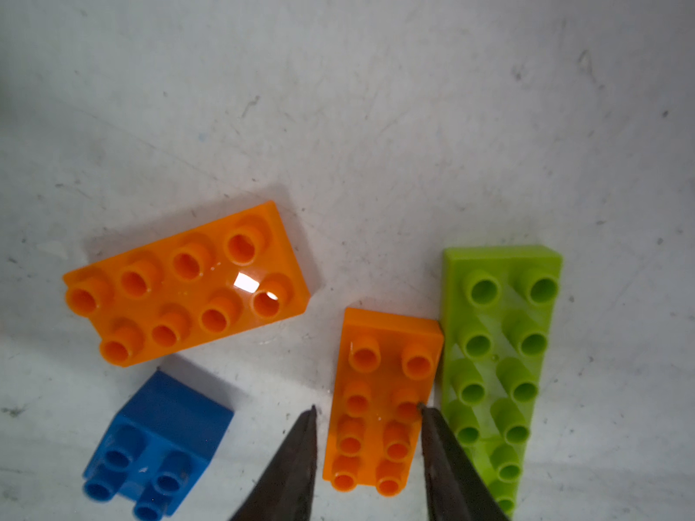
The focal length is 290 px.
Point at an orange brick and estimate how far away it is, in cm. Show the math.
Position in the image: (382, 446)
Edge pixels: (370, 485), (396, 315)
Span in pixels = √((396 − 370)² + (485 − 315)²) = 172 px
True span ≈ 6.1 cm
Distance = focal length × true span / span in pixels = 290 × 6.1 / 172 = 10.3 cm
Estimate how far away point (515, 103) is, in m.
0.079
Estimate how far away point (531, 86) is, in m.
0.078
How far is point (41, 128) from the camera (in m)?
0.079
